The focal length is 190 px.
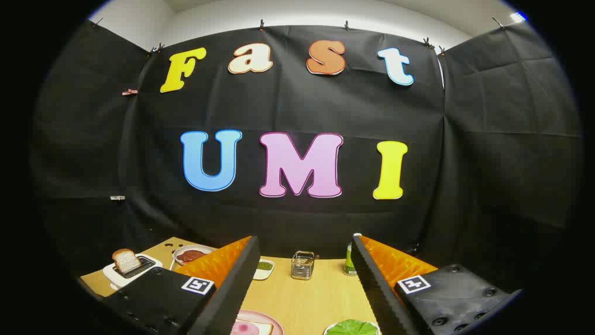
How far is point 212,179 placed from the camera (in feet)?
2.765

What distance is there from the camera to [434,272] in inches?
2.44

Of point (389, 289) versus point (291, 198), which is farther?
point (291, 198)

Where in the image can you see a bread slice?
[253, 334]

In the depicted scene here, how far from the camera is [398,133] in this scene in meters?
0.820

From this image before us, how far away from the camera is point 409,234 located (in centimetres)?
83.3

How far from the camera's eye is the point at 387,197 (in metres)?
0.826

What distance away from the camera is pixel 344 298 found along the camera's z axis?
0.471 m

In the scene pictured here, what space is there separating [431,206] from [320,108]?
83.0 centimetres

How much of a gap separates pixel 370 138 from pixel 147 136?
1.204 metres

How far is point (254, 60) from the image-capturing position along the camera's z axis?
847 mm

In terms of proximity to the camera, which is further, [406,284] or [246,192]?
[246,192]

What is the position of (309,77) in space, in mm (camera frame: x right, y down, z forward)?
(54, -503, 835)

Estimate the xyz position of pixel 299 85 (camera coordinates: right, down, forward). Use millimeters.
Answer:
(4, -442, 833)

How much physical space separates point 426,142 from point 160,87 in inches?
61.45

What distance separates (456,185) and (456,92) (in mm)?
603

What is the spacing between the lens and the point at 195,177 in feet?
2.769

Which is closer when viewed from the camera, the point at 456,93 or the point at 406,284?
the point at 406,284
